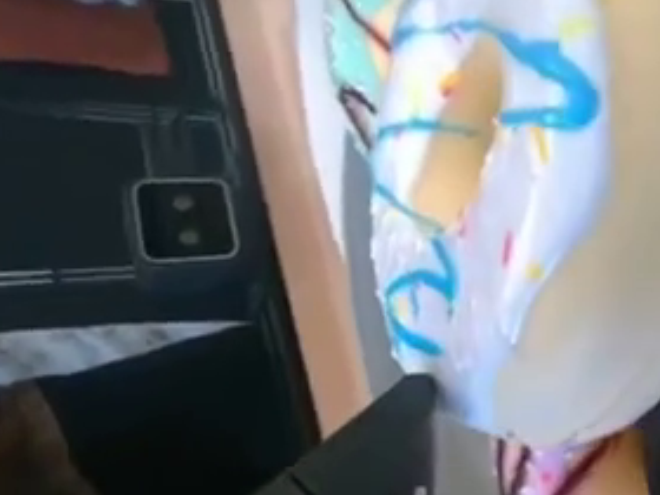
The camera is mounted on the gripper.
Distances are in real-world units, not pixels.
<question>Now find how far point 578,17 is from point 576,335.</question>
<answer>1.3 in</answer>
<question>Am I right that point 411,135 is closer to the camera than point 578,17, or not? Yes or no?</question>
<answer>no</answer>
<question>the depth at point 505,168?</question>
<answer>3.4 in</answer>
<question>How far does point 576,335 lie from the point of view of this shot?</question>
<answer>3.2 in</answer>
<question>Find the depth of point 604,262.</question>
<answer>3.1 in</answer>
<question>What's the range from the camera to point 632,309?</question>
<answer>3.1 in</answer>
